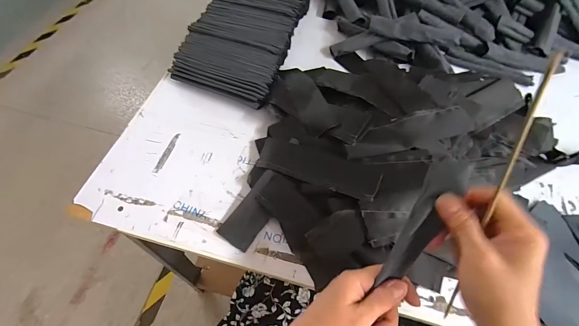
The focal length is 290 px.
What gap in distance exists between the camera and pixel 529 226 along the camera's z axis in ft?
0.78

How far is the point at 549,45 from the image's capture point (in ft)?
2.10

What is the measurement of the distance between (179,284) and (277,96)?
2.887ft

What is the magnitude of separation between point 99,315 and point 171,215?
89.5cm

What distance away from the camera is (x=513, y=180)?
1.477ft

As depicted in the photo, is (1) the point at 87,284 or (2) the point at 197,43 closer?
(2) the point at 197,43

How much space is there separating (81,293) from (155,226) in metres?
0.93

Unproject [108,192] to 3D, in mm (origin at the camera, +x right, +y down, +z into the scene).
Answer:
(-273, 44, 437)

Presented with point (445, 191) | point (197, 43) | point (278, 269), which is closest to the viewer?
point (445, 191)

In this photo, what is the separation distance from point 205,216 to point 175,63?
0.30 m

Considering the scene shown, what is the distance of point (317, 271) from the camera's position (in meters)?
0.39

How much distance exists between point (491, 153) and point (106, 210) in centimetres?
58.1

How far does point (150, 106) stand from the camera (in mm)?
520

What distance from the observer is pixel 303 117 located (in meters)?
0.49

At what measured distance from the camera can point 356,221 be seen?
15.16 inches

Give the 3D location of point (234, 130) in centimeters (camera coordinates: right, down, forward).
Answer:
(-9.7, -5.6, 51.1)

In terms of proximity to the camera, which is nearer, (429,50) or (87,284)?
(429,50)

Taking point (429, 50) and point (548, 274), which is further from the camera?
point (429, 50)

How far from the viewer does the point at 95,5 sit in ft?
6.40

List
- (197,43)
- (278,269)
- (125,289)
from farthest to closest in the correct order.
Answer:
(125,289) → (197,43) → (278,269)

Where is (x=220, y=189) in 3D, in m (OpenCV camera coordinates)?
(-0.107, 0.041, 0.451)

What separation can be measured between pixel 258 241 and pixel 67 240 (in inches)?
51.58

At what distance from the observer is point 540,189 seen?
48.5cm
